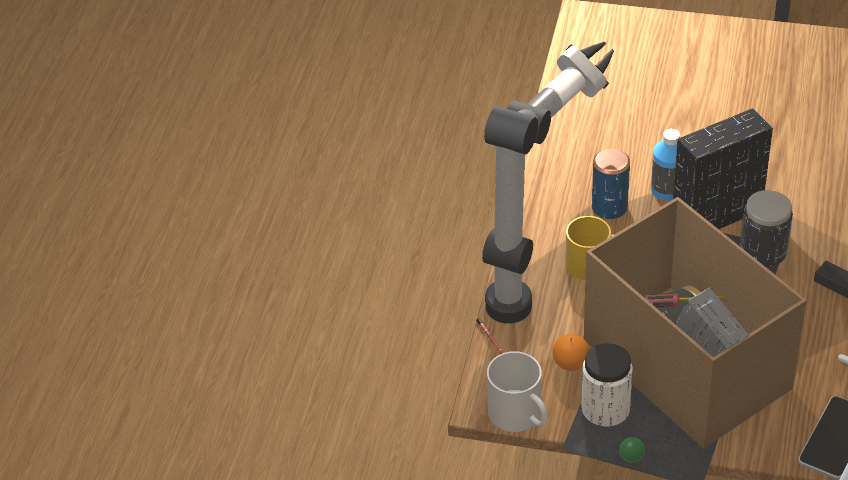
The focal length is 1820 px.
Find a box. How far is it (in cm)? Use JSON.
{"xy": [710, 323], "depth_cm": 282.8}
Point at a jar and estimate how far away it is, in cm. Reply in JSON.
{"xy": [606, 384], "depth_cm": 291.4}
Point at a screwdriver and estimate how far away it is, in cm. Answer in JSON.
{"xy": [669, 299], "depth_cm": 302.9}
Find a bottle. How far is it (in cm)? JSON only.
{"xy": [664, 165], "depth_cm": 329.3}
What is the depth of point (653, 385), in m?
2.99
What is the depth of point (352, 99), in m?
4.87
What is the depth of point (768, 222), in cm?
314.4
